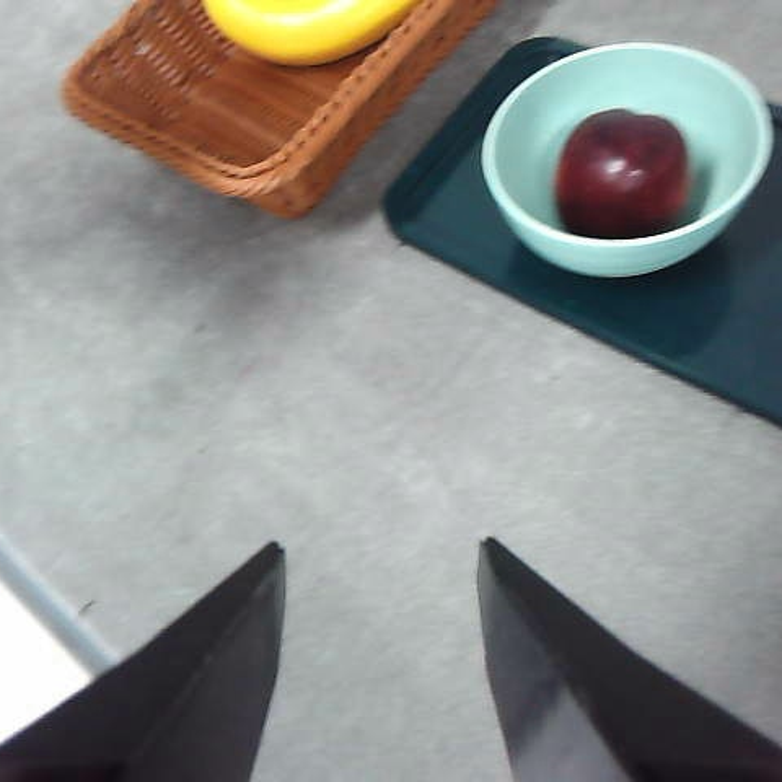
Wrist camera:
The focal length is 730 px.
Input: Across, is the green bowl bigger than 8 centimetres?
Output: yes
